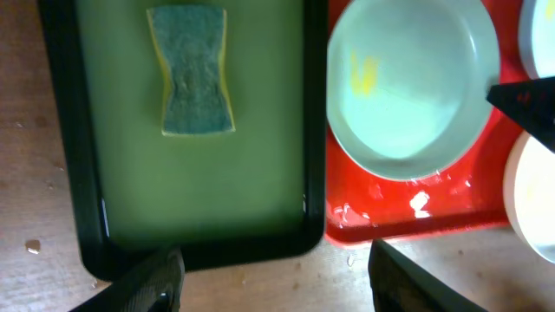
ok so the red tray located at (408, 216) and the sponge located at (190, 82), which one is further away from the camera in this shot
the red tray
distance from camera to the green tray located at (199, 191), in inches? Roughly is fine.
10 in
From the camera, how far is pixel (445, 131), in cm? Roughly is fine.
30 cm
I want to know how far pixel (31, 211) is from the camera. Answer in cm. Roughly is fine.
22 cm
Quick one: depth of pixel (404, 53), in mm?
269 mm
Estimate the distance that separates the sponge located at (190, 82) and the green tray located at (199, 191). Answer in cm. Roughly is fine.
9 cm
